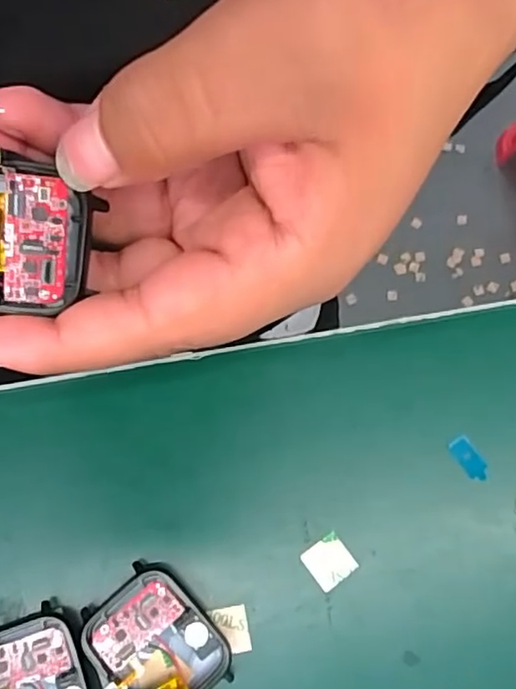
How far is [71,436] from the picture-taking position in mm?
220

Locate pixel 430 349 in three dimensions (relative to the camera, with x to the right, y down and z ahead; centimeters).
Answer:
(6.6, 0.3, 23.9)

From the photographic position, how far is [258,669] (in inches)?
7.89

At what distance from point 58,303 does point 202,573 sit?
112mm

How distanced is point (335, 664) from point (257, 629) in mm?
29

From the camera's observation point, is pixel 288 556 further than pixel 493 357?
No

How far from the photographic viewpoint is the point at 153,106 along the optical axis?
0.123 metres

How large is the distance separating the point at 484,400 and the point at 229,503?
0.104 m

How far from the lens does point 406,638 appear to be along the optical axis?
208 mm

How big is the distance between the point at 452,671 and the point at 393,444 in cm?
8.0

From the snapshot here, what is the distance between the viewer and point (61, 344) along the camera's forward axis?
13.9cm

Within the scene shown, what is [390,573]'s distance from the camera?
0.214 meters

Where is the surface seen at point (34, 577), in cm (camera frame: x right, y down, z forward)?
(-7.8, 8.1, 20.3)

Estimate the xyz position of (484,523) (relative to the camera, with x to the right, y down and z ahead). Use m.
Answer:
(0.082, 0.065, 0.221)

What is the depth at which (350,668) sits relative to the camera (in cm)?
20.3

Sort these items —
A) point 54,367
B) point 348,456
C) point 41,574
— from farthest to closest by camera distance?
point 348,456, point 41,574, point 54,367

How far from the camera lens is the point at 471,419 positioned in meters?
0.233

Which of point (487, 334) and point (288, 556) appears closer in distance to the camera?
point (288, 556)

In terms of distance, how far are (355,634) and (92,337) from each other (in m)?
0.142

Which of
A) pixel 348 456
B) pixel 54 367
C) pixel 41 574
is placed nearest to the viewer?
pixel 54 367

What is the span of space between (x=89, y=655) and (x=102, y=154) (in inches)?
5.99

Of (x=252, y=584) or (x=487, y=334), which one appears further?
(x=487, y=334)

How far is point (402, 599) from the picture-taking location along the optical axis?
211mm
